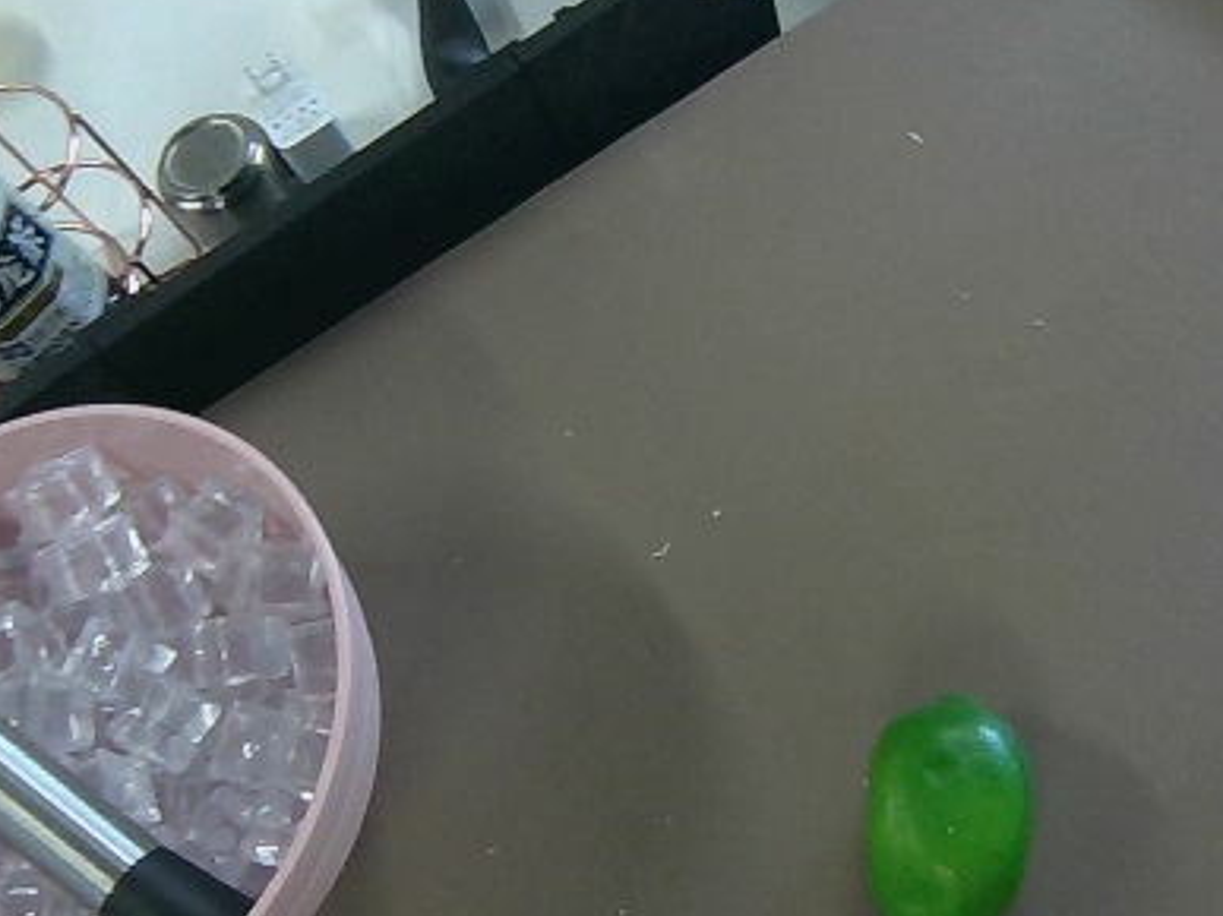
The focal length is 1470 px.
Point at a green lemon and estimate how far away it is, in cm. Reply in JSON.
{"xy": [952, 784], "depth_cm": 41.9}
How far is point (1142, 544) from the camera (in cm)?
48.0
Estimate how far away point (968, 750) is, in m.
0.424
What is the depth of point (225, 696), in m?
0.457
